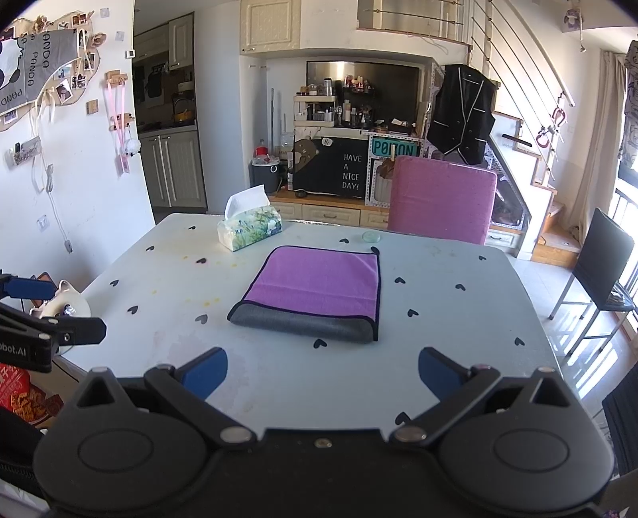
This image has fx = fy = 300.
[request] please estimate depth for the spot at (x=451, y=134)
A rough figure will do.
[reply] ~180 centimetres
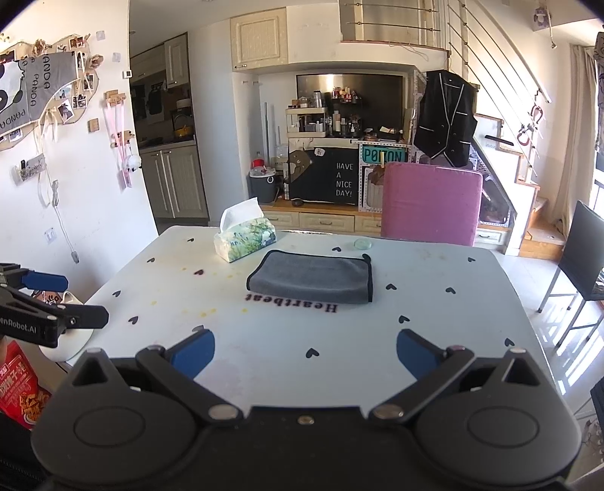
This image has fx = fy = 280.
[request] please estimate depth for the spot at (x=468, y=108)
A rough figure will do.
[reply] ~159 centimetres
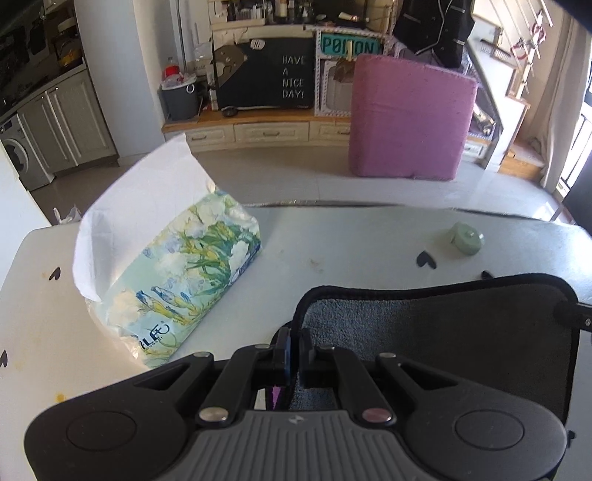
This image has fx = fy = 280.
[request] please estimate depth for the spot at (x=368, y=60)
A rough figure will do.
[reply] ~106 centimetres
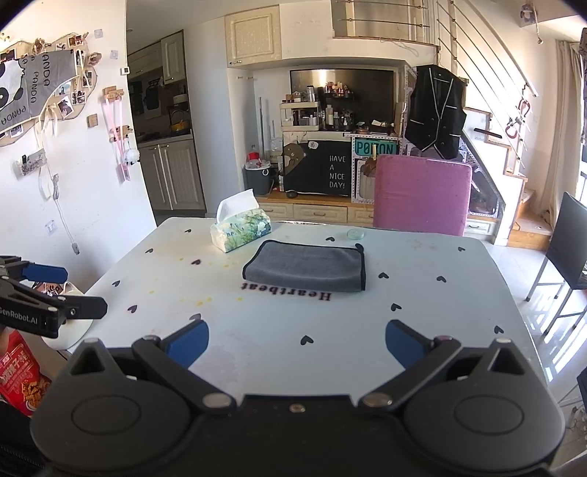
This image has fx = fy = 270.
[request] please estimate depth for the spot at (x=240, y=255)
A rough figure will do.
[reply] ~79 centimetres
